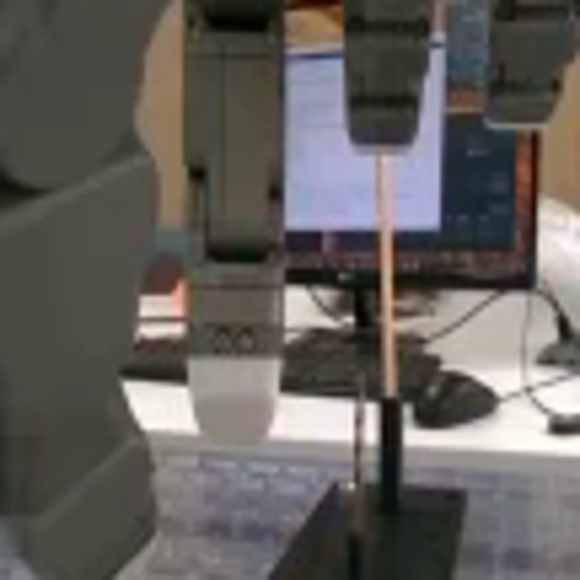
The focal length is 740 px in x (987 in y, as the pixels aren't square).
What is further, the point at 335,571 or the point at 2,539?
the point at 2,539

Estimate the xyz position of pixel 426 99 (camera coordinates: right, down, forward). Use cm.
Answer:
(18.9, -19.6, 101.8)

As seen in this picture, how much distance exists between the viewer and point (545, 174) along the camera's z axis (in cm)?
245.3

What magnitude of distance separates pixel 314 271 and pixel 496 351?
28.6 centimetres

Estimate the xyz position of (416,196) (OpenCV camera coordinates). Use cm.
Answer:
(17.5, -9.7, 101.8)

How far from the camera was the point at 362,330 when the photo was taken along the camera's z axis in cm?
112.4

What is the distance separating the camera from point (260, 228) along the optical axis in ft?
0.469

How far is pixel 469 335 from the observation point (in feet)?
3.813

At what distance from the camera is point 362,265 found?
1.041m

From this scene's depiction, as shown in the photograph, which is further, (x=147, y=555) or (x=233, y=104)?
(x=147, y=555)

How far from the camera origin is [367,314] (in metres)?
1.112

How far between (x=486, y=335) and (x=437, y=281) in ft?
0.680

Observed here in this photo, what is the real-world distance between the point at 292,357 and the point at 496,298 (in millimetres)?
374

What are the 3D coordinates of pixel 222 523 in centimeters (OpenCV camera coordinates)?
(-3.1, 8.2, 33.9)

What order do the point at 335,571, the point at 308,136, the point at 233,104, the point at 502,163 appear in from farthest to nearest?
the point at 308,136, the point at 502,163, the point at 335,571, the point at 233,104

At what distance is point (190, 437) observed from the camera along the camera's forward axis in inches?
29.04

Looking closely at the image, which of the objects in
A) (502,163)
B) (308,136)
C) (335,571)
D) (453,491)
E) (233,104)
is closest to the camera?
(233,104)

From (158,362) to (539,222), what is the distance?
536mm

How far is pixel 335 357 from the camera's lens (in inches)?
38.20

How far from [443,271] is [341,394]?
0.238 meters

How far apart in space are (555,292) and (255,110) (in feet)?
3.147

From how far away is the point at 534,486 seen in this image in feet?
1.221
